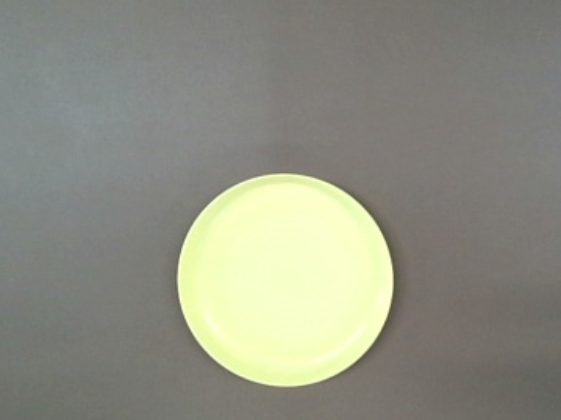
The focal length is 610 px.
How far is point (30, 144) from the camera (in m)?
0.534
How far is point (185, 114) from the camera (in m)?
0.529
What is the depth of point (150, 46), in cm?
52.5
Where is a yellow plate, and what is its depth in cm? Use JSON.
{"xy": [283, 266], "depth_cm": 53.3}
